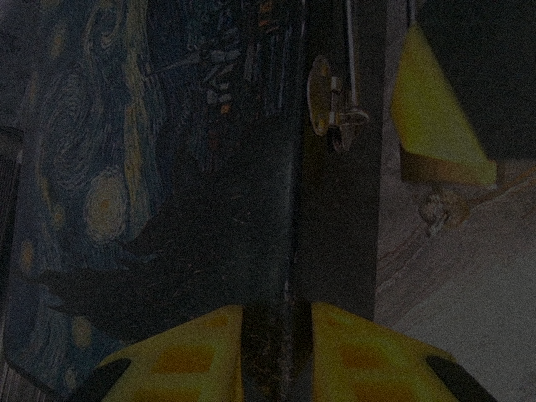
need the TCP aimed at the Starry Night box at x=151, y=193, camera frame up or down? up
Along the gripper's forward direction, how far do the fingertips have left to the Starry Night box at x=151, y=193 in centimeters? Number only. 3.8
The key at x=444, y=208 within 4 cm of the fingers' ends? No
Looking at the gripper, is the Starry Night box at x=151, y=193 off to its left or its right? left
